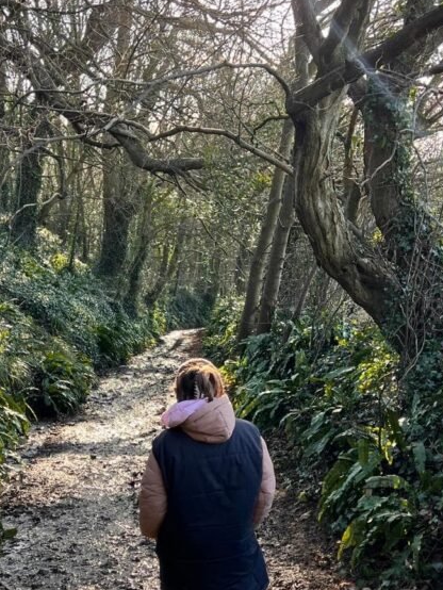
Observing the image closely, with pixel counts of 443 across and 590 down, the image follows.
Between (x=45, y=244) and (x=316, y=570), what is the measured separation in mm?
16512

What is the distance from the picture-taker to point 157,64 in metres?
13.5

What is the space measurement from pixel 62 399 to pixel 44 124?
4342 millimetres

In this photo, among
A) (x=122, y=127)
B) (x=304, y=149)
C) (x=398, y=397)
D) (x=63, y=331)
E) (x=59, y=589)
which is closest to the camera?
(x=59, y=589)

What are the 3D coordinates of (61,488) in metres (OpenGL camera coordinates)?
(-1.72, -2.07, -6.55)

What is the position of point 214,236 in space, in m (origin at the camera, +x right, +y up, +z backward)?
(-0.19, 1.35, -15.62)

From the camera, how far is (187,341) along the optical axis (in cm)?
2428

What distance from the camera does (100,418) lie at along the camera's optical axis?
991 centimetres

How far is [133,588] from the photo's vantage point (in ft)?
15.2

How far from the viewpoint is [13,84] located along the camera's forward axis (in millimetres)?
9532

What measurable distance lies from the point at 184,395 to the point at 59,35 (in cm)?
631

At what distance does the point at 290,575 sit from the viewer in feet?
16.5

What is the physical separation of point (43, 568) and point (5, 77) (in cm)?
679

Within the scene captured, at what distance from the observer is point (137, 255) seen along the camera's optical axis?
21348 mm

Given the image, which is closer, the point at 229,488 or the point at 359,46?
the point at 229,488

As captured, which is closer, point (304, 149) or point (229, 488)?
point (229, 488)

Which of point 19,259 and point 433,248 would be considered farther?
point 19,259

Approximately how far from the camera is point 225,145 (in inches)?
468

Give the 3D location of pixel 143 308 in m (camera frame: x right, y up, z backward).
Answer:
(-2.85, -0.52, -23.01)

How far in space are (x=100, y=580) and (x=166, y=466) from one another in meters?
2.36

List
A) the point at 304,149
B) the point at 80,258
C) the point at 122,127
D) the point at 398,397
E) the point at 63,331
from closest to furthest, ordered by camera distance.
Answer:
the point at 398,397, the point at 304,149, the point at 122,127, the point at 63,331, the point at 80,258

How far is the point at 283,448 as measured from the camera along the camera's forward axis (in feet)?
25.7

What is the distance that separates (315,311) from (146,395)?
3823 millimetres
